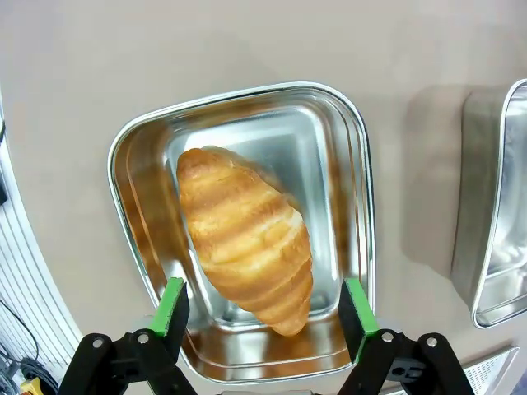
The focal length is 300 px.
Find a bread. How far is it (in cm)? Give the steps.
Pixel: (249, 236)
Opposite edges: (198, 258), (302, 220)
Apparent size = √((302 − 198)² + (258 − 220)²) = 111 px
Physical size ≈ 6.3 cm
Distance from the camera = focal length × physical size ÷ apparent size = 300 × 6.3 ÷ 111 = 17.0 cm
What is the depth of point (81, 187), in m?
0.198
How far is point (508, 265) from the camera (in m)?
0.210
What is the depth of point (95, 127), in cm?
18.3
